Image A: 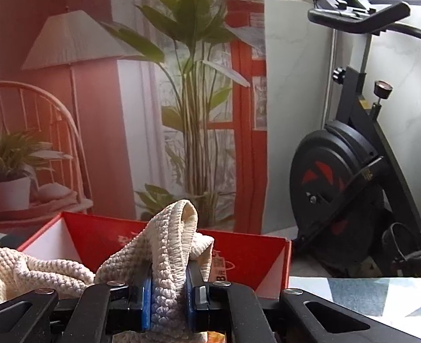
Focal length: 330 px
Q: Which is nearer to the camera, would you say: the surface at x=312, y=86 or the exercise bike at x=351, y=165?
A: the exercise bike at x=351, y=165
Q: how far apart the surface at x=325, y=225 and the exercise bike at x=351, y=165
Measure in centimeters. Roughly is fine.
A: around 24 cm
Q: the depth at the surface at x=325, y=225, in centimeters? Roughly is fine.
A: around 107 cm
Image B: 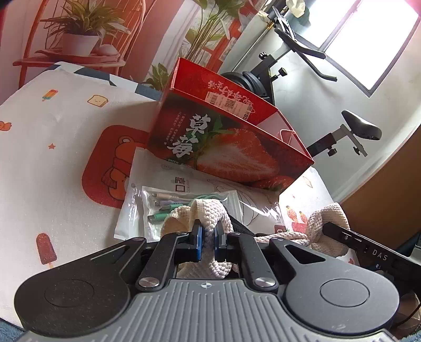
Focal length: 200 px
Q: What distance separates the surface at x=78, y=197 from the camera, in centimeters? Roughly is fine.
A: around 22 cm
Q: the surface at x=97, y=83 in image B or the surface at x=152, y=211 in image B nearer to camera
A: the surface at x=152, y=211 in image B
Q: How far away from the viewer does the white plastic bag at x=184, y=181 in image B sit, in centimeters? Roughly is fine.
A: around 30 cm
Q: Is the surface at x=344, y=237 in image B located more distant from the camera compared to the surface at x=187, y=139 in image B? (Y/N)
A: N
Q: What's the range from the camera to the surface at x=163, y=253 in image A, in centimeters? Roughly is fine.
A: around 12 cm
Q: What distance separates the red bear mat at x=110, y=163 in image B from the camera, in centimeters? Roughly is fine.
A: around 28 cm
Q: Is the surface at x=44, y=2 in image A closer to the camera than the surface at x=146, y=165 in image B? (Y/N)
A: N
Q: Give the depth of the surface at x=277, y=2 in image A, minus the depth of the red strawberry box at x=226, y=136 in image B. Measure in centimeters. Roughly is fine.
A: 82 cm
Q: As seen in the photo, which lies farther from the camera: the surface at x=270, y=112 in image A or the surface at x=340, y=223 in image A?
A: the surface at x=270, y=112 in image A
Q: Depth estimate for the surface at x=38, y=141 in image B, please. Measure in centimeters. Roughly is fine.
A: around 22 cm
